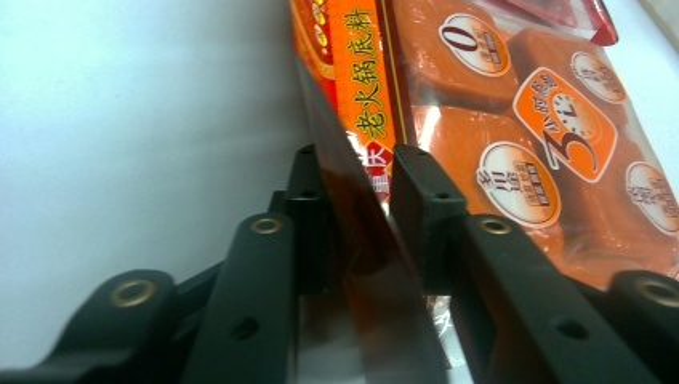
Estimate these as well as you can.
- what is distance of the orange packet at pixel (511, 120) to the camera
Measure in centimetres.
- Maybe 14.1 cm.
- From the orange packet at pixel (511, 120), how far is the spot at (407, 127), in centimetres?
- Best guess: 5.0 cm.
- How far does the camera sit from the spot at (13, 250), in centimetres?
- The depth is 8.0 cm.
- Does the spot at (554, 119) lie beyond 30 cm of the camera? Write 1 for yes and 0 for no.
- 0
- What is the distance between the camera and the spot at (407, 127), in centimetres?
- About 12.4 cm.
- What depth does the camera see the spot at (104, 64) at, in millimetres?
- Roughly 104 mm from the viewpoint.
